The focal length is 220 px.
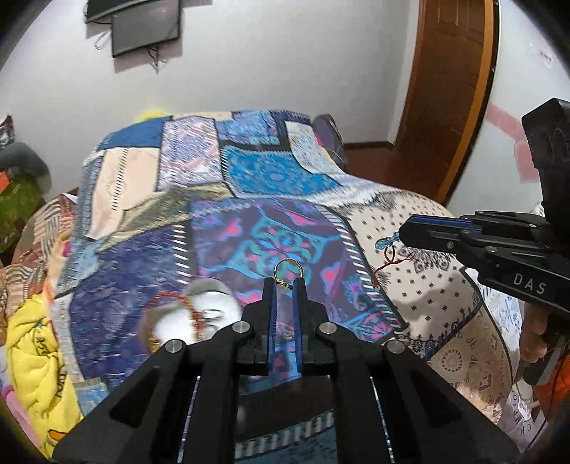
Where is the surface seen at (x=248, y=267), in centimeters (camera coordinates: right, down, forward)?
(-4.1, 4.0, 23.1)

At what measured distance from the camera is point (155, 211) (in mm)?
317

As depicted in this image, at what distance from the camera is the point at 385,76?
4.661ft

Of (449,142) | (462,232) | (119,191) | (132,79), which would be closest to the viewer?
(462,232)

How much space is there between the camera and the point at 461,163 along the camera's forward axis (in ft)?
2.754

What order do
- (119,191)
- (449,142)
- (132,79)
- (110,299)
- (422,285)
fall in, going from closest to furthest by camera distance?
1. (110,299)
2. (422,285)
3. (119,191)
4. (132,79)
5. (449,142)

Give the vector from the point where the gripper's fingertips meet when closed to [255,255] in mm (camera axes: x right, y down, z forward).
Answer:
(-34, -7, 108)

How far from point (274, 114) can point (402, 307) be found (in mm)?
686

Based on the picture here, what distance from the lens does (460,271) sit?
20.7 cm

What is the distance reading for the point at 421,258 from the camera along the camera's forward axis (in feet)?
0.835

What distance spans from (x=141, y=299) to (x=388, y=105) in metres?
2.230

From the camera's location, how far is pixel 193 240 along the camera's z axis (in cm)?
23.9

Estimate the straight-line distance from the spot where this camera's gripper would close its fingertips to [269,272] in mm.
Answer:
102

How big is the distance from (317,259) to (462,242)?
0.167 metres

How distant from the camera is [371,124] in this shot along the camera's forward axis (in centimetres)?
175.5

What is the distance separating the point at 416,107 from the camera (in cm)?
149.2

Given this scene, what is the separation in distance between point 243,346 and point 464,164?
51.13 inches

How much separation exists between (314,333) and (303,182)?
0.467 m

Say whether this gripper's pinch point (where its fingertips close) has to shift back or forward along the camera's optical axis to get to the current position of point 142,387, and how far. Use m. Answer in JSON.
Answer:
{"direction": "back", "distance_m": 0.088}

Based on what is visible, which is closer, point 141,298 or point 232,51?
point 141,298

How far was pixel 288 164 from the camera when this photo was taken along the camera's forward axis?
600mm

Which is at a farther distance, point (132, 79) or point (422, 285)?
point (132, 79)

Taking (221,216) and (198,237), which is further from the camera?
(221,216)

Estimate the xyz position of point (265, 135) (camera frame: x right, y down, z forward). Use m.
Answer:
(-0.063, -0.287, 0.625)

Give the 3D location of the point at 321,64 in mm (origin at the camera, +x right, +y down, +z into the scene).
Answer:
(248, -1155, 1194)

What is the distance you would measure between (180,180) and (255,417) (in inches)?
18.56

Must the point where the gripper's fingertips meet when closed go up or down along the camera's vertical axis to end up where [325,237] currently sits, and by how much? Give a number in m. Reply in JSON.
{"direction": "up", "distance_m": 0.026}
